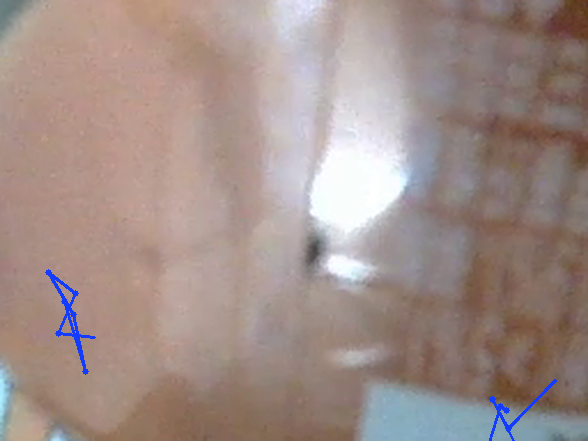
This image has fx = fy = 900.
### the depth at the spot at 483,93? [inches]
About 1.7 inches

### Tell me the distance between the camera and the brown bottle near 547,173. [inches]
About 1.7 inches

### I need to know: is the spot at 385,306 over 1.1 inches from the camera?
Yes

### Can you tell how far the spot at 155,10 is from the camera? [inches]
About 1.8 inches

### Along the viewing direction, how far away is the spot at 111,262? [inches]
About 2.0 inches

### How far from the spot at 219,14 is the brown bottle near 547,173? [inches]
About 0.7 inches

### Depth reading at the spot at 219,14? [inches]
About 1.8 inches

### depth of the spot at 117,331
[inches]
About 2.1 inches

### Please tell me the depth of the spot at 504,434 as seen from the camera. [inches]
About 1.8 inches

